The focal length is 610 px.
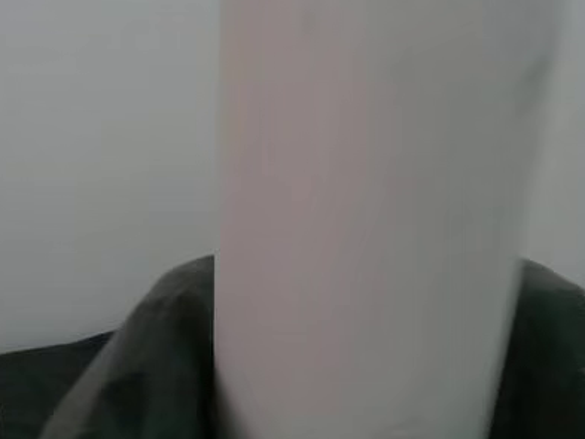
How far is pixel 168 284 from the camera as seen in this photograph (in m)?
0.073

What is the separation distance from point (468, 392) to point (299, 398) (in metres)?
0.018

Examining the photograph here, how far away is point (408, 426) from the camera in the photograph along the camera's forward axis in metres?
0.061

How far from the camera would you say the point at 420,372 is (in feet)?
0.196

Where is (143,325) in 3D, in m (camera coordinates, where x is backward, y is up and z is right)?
(-0.066, -0.011, -0.016)

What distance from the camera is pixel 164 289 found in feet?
0.238

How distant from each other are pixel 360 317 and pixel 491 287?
0.047 feet

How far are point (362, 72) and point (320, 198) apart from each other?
1.2 centimetres

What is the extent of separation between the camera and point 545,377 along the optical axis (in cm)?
6.2

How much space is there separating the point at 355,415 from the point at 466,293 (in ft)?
0.054

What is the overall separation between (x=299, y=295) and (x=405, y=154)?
17mm

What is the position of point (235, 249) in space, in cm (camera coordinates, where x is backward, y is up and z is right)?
(-6.3, -0.3, -0.6)

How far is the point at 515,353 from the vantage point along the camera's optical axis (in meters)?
0.068

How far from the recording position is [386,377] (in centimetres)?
5.9

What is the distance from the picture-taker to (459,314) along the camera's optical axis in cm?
6.0

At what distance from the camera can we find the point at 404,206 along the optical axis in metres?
0.056

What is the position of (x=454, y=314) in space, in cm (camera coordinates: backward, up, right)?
(-6.0, -0.9, 1.6)

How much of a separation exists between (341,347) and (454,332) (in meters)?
0.012
